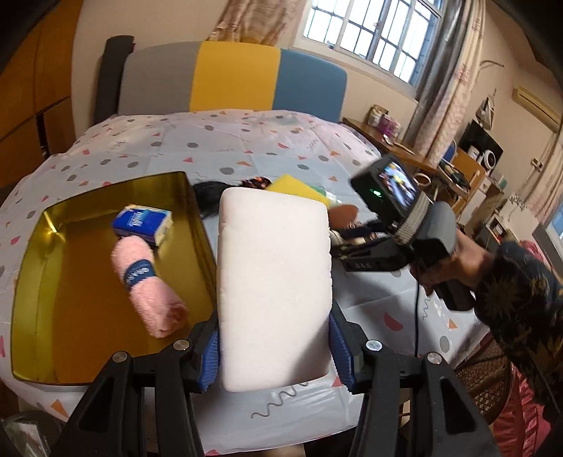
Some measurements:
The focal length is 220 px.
deeper of pixel (x=230, y=170) and pixel (x=267, y=351): Pixel (x=230, y=170).
farthest of pixel (x=101, y=320) and pixel (x=326, y=179): Pixel (x=326, y=179).
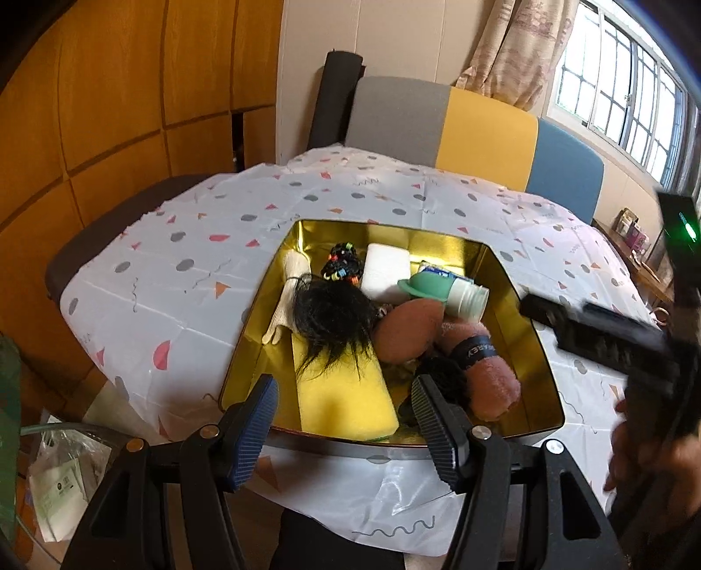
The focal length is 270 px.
deeper of pixel (x=220, y=337) and pixel (x=418, y=91): Pixel (x=418, y=91).
farthest of pixel (x=299, y=436) and pixel (x=274, y=196): Pixel (x=274, y=196).
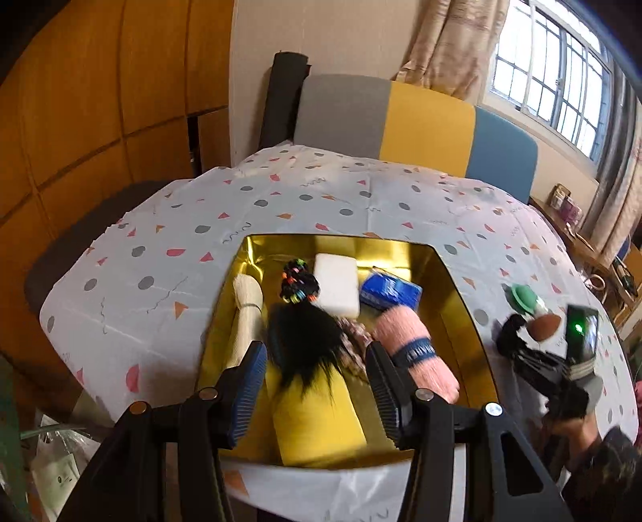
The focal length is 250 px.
deeper of pixel (x=359, y=176) and pixel (x=287, y=380): Pixel (x=359, y=176).
farthest of pixel (x=252, y=176) and pixel (x=430, y=371): Pixel (x=252, y=176).
